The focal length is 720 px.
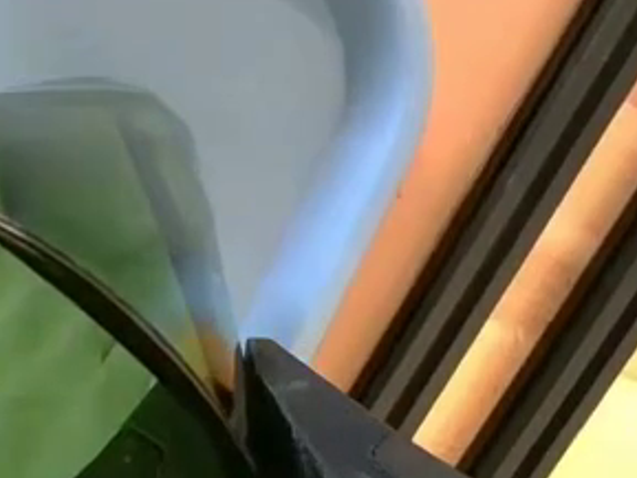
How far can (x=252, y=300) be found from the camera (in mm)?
265

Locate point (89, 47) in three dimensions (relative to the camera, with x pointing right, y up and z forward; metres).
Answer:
(-0.076, 0.064, 0.231)

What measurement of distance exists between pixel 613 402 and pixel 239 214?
17.4cm

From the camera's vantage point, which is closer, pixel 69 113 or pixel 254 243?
pixel 69 113

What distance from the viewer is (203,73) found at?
0.245 metres

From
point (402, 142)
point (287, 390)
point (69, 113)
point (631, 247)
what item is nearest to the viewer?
point (287, 390)

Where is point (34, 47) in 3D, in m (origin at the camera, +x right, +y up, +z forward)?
(-0.094, 0.064, 0.226)

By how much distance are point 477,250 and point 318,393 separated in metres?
0.199

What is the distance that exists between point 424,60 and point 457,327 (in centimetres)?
9.9

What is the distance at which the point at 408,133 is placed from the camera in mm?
259

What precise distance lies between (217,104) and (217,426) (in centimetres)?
18.7

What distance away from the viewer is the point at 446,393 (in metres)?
0.291

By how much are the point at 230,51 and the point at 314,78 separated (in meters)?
0.031

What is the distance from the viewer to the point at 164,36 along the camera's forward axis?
0.238m

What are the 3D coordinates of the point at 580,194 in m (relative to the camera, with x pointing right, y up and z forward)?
(0.094, 0.016, 0.286)

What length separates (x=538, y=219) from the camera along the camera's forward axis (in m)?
0.278

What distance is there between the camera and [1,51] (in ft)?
0.733

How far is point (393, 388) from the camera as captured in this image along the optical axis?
0.915ft

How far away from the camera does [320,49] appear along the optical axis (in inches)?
10.00

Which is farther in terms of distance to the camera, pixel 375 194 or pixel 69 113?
pixel 375 194

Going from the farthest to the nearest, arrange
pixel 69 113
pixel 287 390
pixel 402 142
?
pixel 402 142 → pixel 69 113 → pixel 287 390

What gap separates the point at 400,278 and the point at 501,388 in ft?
0.208

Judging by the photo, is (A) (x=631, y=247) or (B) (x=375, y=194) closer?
(B) (x=375, y=194)
